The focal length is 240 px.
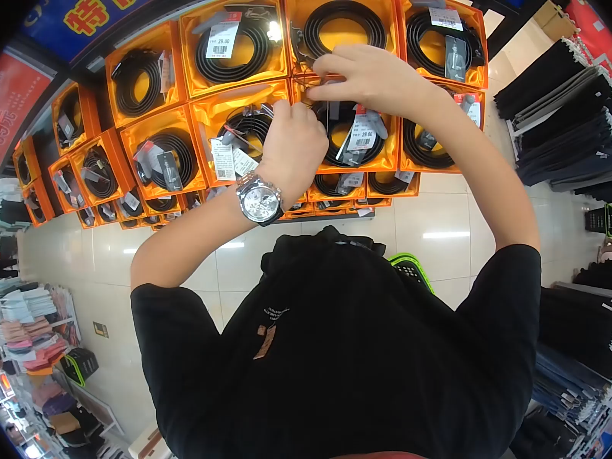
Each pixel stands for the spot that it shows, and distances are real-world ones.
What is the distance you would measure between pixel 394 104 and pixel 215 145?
0.858 feet

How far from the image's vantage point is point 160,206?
0.643m

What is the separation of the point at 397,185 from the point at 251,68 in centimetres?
46.1

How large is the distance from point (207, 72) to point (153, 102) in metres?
0.105

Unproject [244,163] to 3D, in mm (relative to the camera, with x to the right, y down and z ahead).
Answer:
(-95, -103, 350)

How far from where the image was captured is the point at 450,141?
0.726ft

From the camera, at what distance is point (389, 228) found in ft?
4.879

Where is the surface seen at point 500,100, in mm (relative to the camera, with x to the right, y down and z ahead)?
(1741, -1199, 1338)

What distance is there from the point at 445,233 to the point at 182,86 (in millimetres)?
1630

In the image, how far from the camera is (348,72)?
0.197m

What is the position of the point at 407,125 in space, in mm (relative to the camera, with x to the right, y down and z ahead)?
(149, -156, 304)

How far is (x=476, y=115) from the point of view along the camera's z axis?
0.259 meters

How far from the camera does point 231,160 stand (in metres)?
0.345

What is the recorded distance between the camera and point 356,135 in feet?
0.980

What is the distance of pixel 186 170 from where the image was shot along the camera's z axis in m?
0.361

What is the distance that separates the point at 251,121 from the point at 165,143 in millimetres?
161

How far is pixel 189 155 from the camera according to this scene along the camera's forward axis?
345 millimetres

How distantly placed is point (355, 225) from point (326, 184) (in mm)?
958
